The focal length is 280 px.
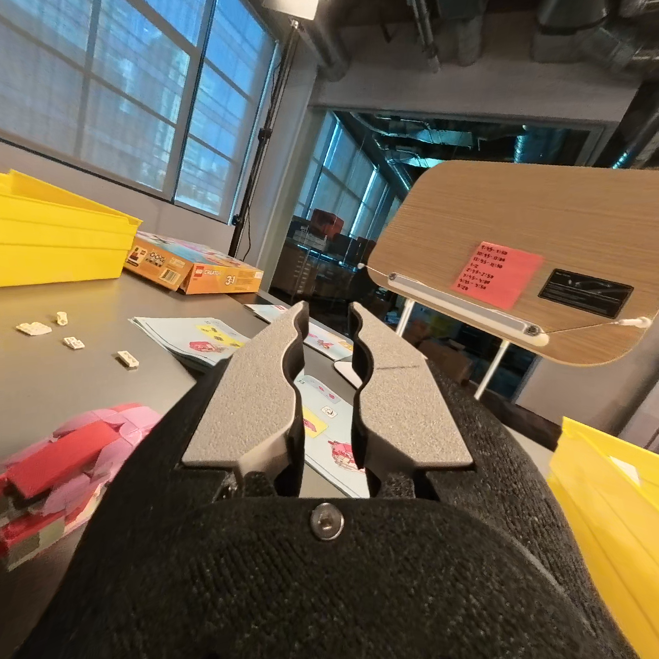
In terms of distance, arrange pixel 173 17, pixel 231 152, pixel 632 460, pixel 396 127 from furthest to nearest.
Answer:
pixel 396 127
pixel 231 152
pixel 173 17
pixel 632 460

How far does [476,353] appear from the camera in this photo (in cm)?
403.8

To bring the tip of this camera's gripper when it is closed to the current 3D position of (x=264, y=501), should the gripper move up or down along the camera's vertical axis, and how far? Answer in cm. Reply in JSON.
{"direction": "down", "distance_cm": 4.7}

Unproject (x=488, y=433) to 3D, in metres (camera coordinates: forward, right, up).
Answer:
(0.070, 0.040, -0.026)

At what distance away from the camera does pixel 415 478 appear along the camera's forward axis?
63 millimetres

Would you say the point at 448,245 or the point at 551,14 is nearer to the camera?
the point at 448,245

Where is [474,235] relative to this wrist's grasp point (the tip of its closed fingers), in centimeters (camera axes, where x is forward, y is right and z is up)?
(23.6, 20.4, 11.9)

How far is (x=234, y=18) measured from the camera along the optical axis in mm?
2715

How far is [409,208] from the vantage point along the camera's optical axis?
0.462 meters

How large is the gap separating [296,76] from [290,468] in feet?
14.046

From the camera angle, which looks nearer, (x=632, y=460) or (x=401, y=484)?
(x=401, y=484)

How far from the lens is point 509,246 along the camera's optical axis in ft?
1.181

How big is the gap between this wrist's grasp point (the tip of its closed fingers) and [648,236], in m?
0.371

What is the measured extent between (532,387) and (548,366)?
0.304m

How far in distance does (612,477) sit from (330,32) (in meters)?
3.878

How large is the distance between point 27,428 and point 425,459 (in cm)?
23.2

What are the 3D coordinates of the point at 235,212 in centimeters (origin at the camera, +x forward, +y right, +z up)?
(354.0, -120.2, 149.6)

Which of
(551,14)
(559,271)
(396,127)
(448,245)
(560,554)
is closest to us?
(560,554)

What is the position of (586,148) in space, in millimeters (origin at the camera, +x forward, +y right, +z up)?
(2408, 2234, 1580)

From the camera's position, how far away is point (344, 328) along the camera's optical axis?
3916mm

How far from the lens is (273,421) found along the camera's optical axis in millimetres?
73

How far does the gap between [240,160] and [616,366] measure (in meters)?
4.879

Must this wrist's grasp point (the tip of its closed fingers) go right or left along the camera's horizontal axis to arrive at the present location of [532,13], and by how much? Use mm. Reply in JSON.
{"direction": "right", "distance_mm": 1604}

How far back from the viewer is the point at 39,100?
2.001 metres

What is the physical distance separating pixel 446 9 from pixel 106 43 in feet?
8.464

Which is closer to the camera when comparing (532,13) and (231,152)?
(532,13)

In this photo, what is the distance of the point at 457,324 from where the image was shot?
4246 millimetres
